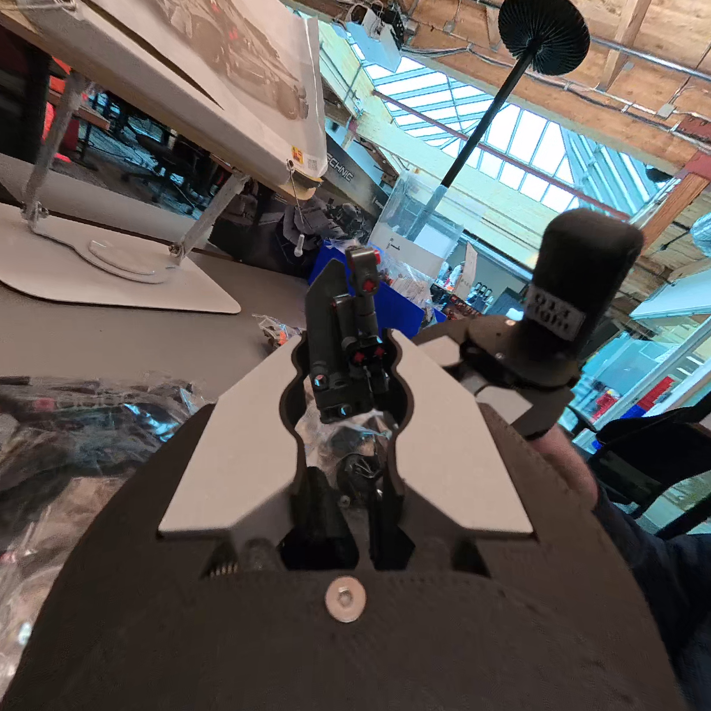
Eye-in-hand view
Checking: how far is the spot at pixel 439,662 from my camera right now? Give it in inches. 1.6
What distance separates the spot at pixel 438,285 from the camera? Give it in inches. 164.1
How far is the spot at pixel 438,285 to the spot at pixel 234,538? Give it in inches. 170.6
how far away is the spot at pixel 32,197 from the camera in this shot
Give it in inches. 11.2
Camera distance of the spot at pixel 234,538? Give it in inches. 2.4
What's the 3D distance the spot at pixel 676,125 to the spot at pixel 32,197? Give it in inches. 190.7
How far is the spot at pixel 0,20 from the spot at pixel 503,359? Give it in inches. 14.0
